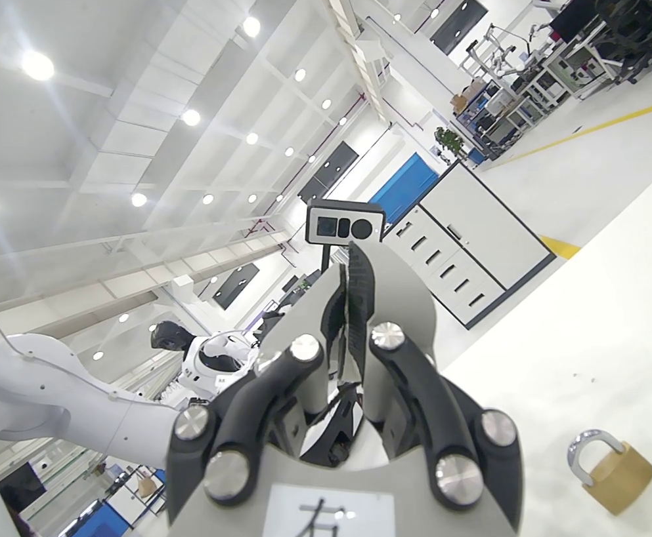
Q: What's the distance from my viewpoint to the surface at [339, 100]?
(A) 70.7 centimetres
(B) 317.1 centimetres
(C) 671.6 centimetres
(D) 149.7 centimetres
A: (C) 671.6 centimetres
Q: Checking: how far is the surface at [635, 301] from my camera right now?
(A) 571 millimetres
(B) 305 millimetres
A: (B) 305 millimetres
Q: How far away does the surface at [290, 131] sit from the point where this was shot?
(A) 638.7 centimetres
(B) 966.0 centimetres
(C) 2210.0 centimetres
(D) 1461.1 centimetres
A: (A) 638.7 centimetres
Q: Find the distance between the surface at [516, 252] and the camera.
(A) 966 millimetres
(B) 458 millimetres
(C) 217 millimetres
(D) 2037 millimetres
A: (D) 2037 millimetres
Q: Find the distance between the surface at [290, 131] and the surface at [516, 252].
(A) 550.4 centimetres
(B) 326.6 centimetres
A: (A) 550.4 centimetres
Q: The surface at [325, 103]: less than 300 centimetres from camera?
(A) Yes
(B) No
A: (B) No
